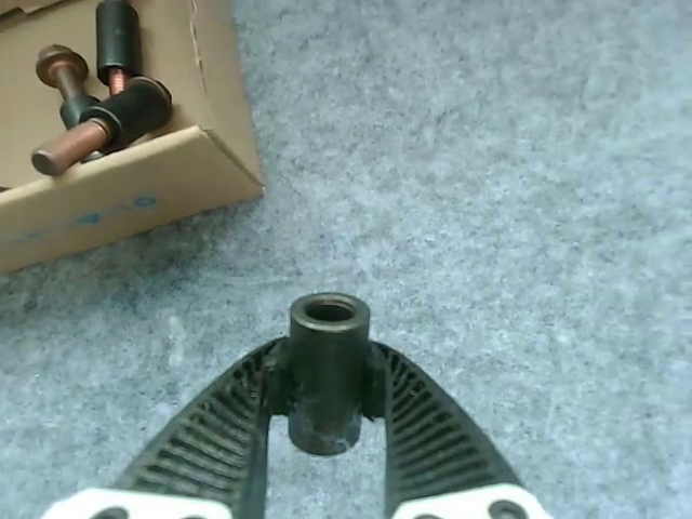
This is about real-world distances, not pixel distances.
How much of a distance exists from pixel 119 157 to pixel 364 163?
87mm

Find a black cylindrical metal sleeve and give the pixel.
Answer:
(327, 373)

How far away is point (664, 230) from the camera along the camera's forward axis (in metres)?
0.167

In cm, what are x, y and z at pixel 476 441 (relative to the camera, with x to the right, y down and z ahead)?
(2.0, 3.1, 8.5)

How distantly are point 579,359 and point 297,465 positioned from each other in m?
0.103

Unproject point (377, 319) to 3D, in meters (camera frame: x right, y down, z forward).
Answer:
(0.007, 0.022, 0.178)

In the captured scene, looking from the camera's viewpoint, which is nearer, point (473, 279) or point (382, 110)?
point (473, 279)

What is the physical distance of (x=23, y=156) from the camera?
0.738ft

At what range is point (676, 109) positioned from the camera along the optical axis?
17.6cm

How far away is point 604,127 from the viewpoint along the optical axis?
17.9 cm

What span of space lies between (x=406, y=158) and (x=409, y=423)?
0.401 ft

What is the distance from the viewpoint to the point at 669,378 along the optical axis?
0.157m

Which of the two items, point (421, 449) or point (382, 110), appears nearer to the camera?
point (421, 449)

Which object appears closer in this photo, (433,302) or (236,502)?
(236,502)

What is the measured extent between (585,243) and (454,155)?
0.057 m

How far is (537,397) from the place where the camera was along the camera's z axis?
0.162m

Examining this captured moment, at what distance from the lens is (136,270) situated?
202 millimetres

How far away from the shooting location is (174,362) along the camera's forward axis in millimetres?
189
